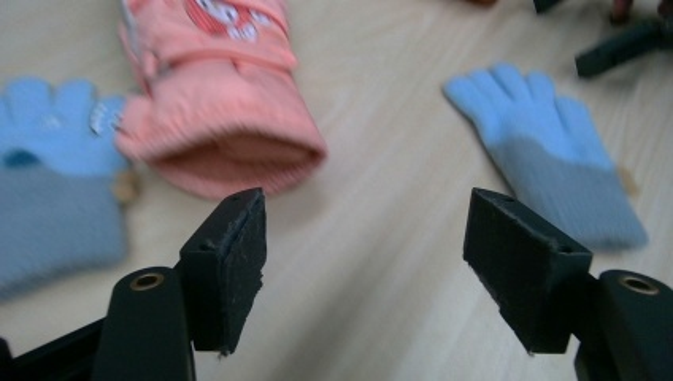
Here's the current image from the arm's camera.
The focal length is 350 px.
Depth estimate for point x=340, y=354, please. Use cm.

14.5 cm

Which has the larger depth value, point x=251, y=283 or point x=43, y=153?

point x=43, y=153

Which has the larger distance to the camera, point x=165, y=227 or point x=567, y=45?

point x=567, y=45

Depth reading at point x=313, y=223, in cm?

17.4 cm

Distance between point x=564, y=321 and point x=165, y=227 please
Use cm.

16.2 cm

